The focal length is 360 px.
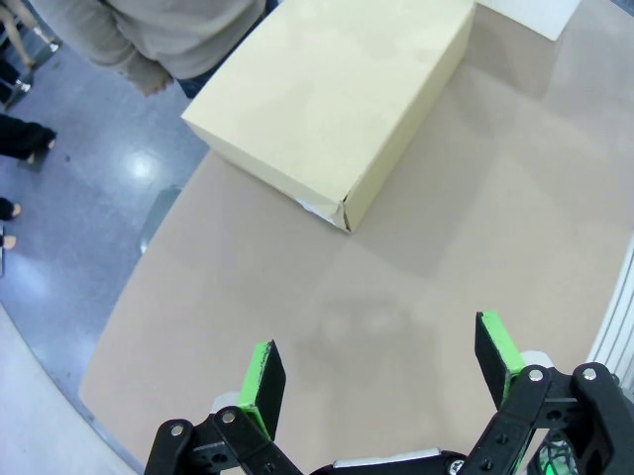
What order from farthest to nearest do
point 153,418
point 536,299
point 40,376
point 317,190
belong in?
point 40,376, point 153,418, point 536,299, point 317,190

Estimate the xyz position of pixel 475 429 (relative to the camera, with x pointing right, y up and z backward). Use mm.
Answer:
(193, -230, -371)

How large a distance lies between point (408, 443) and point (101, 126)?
2069 mm

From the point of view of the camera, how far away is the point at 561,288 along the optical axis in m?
0.388

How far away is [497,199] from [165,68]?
672 mm

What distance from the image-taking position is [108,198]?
157.8 centimetres

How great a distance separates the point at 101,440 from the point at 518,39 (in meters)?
2.106

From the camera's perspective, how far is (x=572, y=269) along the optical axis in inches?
15.33

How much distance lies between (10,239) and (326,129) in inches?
91.67

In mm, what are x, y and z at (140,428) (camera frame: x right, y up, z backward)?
(-259, -270, -428)

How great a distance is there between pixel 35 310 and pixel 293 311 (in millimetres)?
1938

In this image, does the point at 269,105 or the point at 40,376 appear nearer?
the point at 269,105

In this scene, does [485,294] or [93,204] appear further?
[93,204]

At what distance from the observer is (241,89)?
1.197 ft

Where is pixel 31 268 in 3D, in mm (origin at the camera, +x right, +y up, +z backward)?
(-1664, -148, -1604)

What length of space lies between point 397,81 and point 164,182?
1.432m

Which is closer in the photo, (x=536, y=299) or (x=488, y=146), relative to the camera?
(x=536, y=299)

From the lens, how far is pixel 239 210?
0.470 meters

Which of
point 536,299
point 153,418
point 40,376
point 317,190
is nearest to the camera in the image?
point 317,190

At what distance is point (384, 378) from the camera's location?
402 mm

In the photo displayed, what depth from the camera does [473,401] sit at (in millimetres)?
380

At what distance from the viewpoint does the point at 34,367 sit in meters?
1.478

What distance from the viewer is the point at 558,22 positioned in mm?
406
